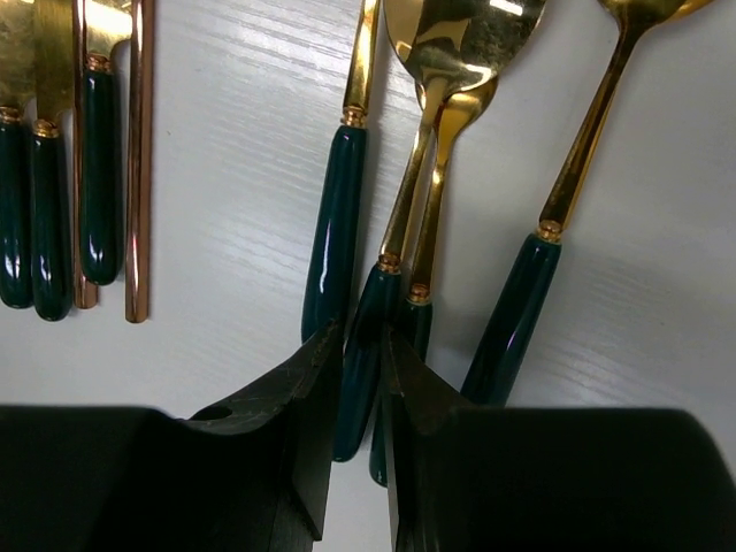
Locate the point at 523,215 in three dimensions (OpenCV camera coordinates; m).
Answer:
(0.043, -0.017, 0.135)

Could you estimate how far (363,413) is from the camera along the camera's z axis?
165 mm

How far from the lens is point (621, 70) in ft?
0.371

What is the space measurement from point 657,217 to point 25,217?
227mm

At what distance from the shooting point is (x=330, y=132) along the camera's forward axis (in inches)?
5.60

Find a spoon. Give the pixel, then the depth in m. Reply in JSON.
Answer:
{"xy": [512, 316], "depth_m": 0.136}

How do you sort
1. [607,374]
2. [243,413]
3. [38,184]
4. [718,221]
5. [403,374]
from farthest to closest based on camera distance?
1. [38,184]
2. [607,374]
3. [718,221]
4. [403,374]
5. [243,413]

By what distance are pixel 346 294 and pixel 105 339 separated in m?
0.124

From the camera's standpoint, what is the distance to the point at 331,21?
131 millimetres

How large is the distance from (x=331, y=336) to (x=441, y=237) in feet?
0.154

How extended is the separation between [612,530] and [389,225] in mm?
120

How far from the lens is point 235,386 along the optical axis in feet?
0.621

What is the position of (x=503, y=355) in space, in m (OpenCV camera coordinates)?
(0.039, 0.026, 0.140)

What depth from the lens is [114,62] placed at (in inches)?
6.04

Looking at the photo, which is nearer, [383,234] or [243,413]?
[243,413]

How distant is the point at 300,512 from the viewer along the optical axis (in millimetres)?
74

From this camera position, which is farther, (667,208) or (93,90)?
(93,90)

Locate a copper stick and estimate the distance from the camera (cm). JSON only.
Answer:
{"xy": [137, 161], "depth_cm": 16.0}

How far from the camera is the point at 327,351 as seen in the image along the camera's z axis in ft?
0.369
